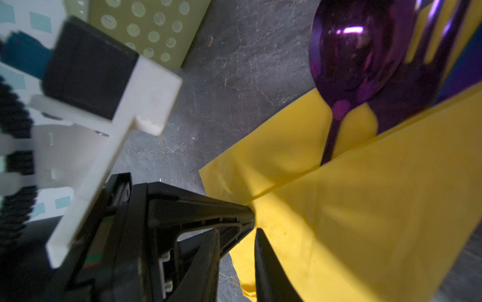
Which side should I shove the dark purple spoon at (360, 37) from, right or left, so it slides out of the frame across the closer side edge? Left
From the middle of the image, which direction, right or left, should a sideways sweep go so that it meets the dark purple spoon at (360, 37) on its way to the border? Right
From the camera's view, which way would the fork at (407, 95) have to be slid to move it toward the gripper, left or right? Left
